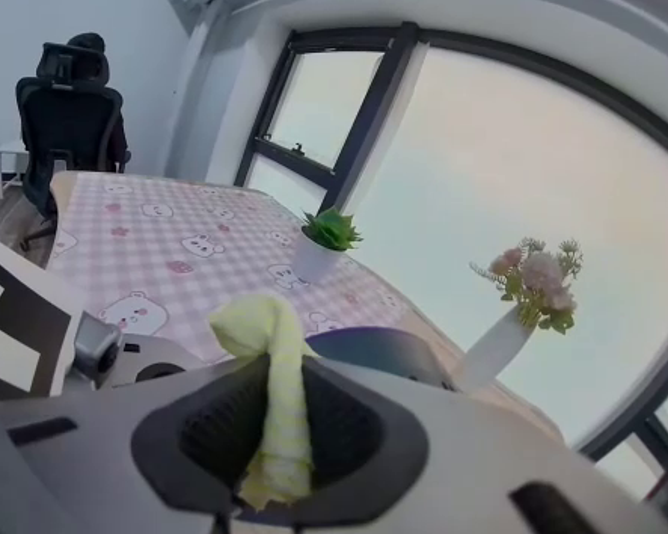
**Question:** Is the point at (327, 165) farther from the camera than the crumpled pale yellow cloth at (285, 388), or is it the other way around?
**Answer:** The point at (327, 165) is deeper.

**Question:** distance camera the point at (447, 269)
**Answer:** 96.4cm or so.

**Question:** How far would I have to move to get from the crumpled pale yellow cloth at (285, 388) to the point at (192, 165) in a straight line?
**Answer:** About 200.8cm, straight-line.

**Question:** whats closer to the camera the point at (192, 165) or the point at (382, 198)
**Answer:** The point at (382, 198) sits closer.

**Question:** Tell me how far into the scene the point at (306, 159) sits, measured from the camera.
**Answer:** About 122.6cm.

